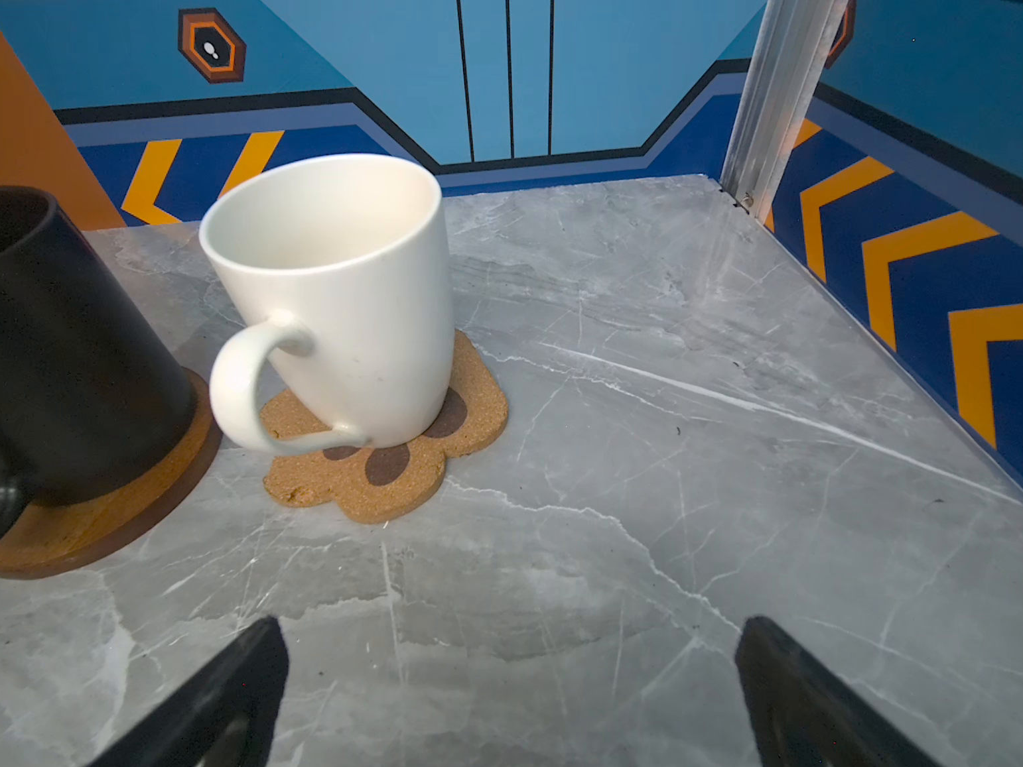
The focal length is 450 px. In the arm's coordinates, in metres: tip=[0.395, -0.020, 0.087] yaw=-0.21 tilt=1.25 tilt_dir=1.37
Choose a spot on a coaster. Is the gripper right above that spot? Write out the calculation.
Coaster: at (381, 482)
Where the gripper would land: (528, 723)
Error right in the picture: about -0.068 m
Error up in the picture: about 0.084 m
Picture right, in the arm's axes = (cos(yaw), sin(yaw)) = (cos(-0.21), sin(-0.21)) = (0.978, -0.208)
Picture up, in the arm's axes = (-sin(yaw), cos(yaw)) = (0.208, 0.978)
Move = error right * picture right + error up * picture up = -0.068 * (0.978, -0.208) + 0.084 * (0.208, 0.978) = (-0.049, 0.096) m
New position = tip + move = (0.395, -0.020) + (-0.049, 0.096) = (0.346, 0.076) m
Length of the move = sqrt((-0.049)^2 + 0.096^2) = 0.108 m
Lined up (within 0.02 m)? 0.108 >= 0.02, so no
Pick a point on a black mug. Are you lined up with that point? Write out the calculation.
Black mug: at (40, 379)
Where the gripper would land: (528, 723)
Error right in the picture: about -0.177 m
Error up in the picture: about 0.083 m
Picture right, in the arm's axes = (cos(yaw), sin(yaw)) = (cos(-0.21), sin(-0.21)) = (0.978, -0.208)
Picture up, in the arm's axes = (-sin(yaw), cos(yaw)) = (0.208, 0.978)
Move = error right * picture right + error up * picture up = -0.177 * (0.978, -0.208) + 0.083 * (0.208, 0.978) = (-0.156, 0.118) m
New position = tip + move = (0.395, -0.020) + (-0.156, 0.118) = (0.239, 0.098) m
Length of the move = sqrt((-0.156)^2 + 0.118^2) = 0.196 m
Lined up (within 0.02 m)? 0.196 >= 0.02, so no
